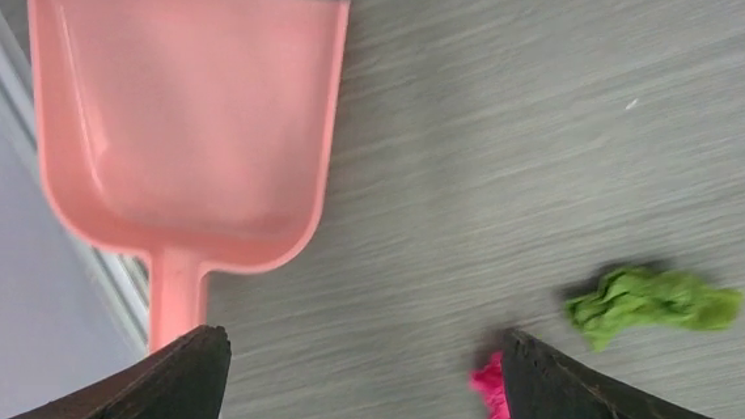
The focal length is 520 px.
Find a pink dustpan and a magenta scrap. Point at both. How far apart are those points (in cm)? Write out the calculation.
Pink dustpan: at (191, 127), depth ~ 25.5 cm
Magenta scrap: at (489, 396), depth ~ 27.9 cm
Offset in the image plane ~ 20.7 cm
Depth offset = 27.9 - 25.5 = 2.4 cm
Straight-line distance = sqrt(offset in the image plane**2 + depth offset**2) = sqrt(20.7**2 + 2.4**2) = 20.8 cm
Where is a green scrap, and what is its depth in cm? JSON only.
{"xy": [650, 300], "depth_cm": 24.6}
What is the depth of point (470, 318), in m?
0.282
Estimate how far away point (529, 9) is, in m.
0.216
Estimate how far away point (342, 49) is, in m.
0.223
